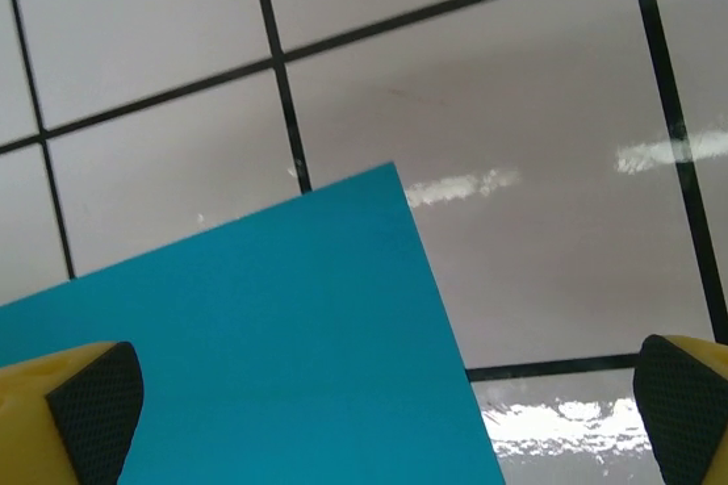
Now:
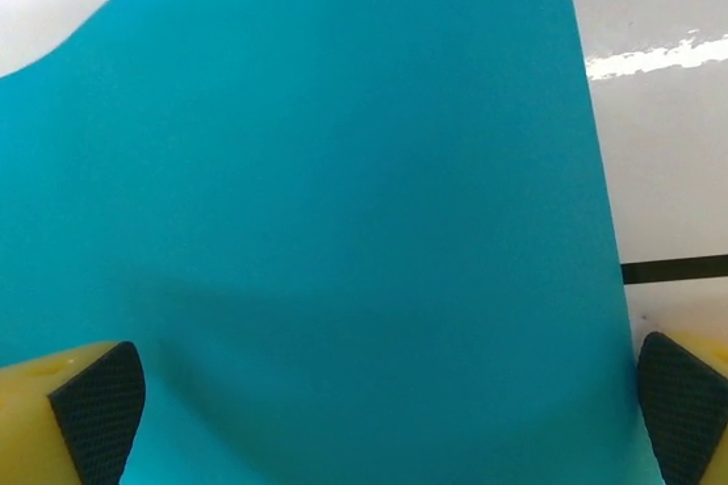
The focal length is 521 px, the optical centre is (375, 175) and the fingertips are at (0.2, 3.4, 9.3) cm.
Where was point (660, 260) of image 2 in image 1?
[492, 367]
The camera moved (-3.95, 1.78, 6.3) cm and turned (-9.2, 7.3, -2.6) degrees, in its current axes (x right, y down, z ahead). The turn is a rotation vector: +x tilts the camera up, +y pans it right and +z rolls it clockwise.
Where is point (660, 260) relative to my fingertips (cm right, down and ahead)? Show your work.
In image 1: (492, 367)
Lens distortion: small
Without the rotation = (492, 367) rotated by (9.2, -7.3, 2.6) degrees = (414, 277)
Shift in x = 414 - 660 = -246 px
Pixels from centre = 414 - 375 = 39 px
Depth = (focal length * move right - pixels from centre * move ahead) / shift = (521 * (-3.95) - 39 * 6.3) / (-246) = (-2057.95 - 245.7) / (-246) = -2303.65 / (-246) = 9.4 cm
Right of the camera = (x - centre x) * depth / focal length = (660 - 375) * 9.4 / 521 = 5.1 cm
Down from the camera = (y - centre y) * depth / focal length = (260 - 175) * 9.4 / 521 = 1.5 cm
Offset = (right, down, depth) - fingertips = (5.1, 1.5, 9.4) - (0.2, 3.4, 9.3) = (4.9, -1.9, 0.1) cm
Would the fingertips close on that exact spot? no
